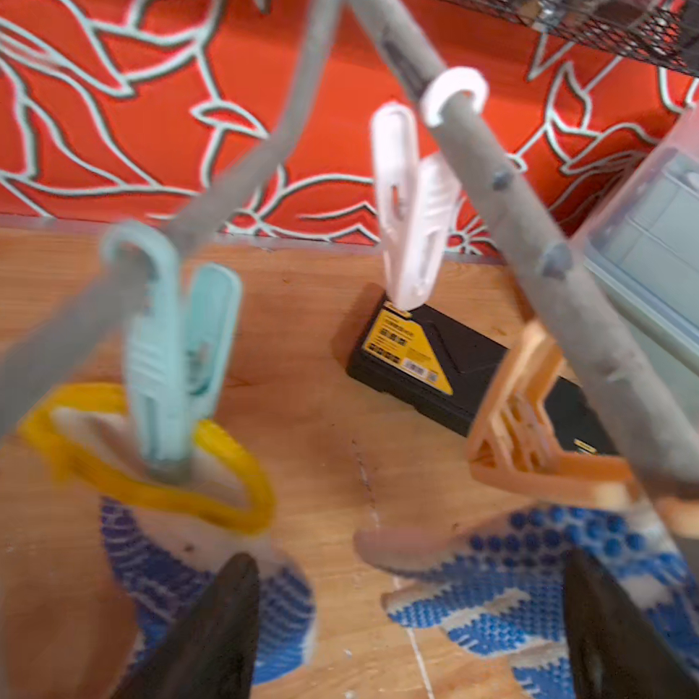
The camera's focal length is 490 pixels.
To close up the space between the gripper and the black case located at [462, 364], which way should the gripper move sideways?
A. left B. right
B

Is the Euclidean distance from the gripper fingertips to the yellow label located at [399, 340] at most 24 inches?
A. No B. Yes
B

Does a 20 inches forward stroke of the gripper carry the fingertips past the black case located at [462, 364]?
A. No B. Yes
B

